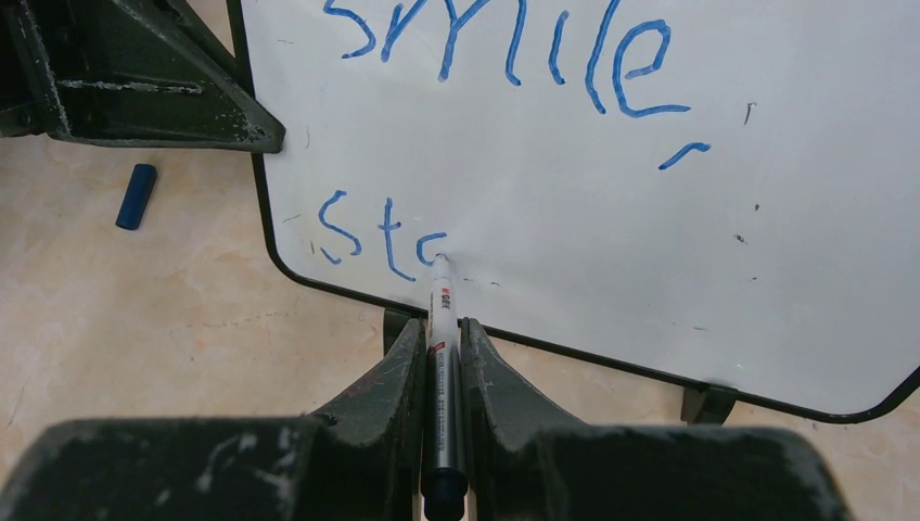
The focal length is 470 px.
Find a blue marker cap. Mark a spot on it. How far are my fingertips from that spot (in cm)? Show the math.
Where the fingertips would meet: pixel (448, 328), depth ~ 14.9 cm
Blue marker cap: pixel (142, 181), depth ~ 28.7 cm
Ahead = object depth - fingertip depth = 28.7 - 14.9 = 13.8 cm
Right of the fingertips ~ -19.3 cm
Down from the fingertips ~ -7.1 cm
Straight-line distance = sqrt(ahead**2 + right**2 + down**2) = sqrt(13.8**2 + (-19.3)**2 + (-7.1)**2) = 24.8 cm
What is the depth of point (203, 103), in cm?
19.2
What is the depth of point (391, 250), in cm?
23.2
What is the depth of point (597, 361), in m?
0.24
